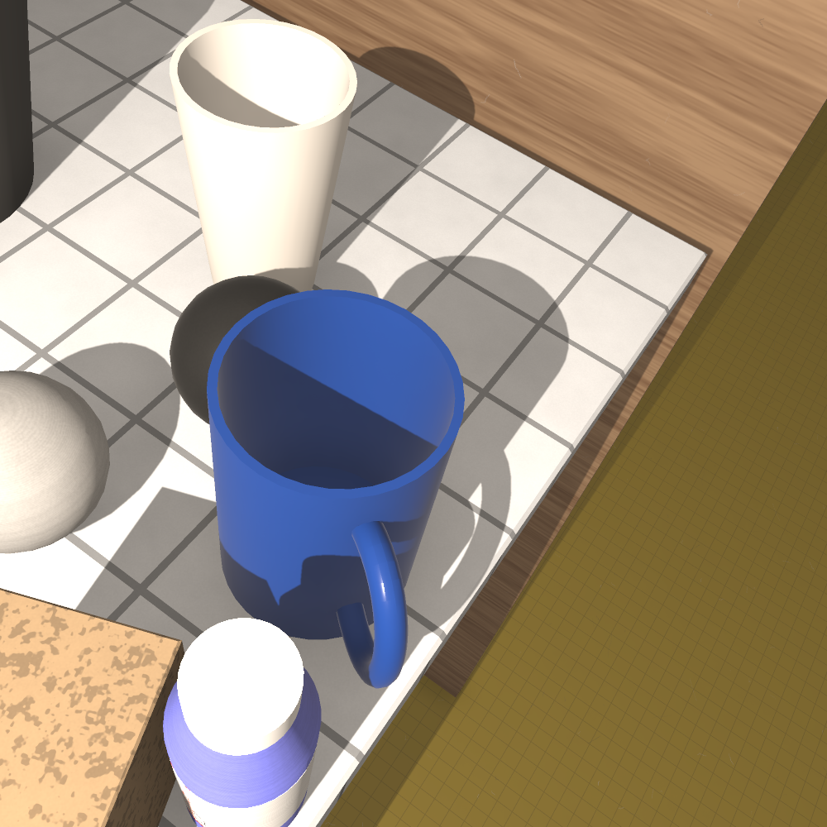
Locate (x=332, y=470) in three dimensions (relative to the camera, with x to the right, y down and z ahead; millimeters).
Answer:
(-34, 24, 371)

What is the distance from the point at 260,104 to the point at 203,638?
260mm

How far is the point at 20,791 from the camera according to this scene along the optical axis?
216 millimetres

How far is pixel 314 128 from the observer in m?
0.33

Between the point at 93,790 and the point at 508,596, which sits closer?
the point at 93,790

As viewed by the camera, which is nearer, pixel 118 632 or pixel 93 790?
pixel 93 790

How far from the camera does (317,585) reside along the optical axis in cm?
29.0

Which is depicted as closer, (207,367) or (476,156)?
(207,367)

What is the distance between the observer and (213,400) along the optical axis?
0.832 feet

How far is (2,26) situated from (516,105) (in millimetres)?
301

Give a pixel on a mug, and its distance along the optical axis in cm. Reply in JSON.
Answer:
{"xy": [330, 427], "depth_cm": 34.7}

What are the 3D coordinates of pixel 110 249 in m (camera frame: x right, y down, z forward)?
(-0.149, -0.081, 0.428)

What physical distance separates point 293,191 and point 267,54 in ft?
0.22

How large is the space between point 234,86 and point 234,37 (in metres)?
0.02

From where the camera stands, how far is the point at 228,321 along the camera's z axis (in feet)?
1.09

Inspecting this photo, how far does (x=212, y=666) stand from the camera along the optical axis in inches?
8.29

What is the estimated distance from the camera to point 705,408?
64.53 inches

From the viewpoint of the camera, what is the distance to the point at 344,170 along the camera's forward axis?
19.11 inches
